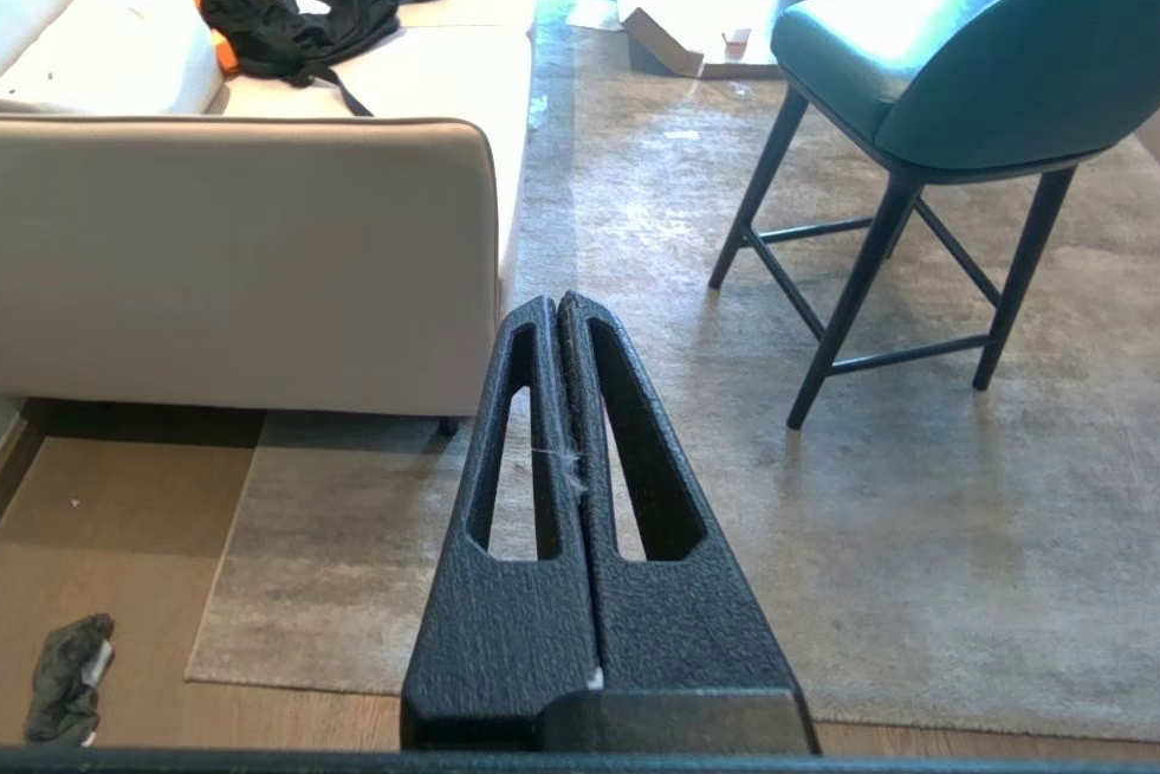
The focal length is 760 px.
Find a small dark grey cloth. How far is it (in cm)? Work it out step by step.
Location: (70, 678)
Edge pixels: (33, 671), (99, 685)
Size in the image = √((99 − 33)² + (685 − 671)²) = 67 px
Real size ≈ 9.8 cm
Depth = focal length × real size / size in the image = 760 × 9.8 / 67 = 111.2 cm
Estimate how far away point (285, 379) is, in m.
1.172
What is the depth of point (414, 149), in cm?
84.0
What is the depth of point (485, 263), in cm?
96.7
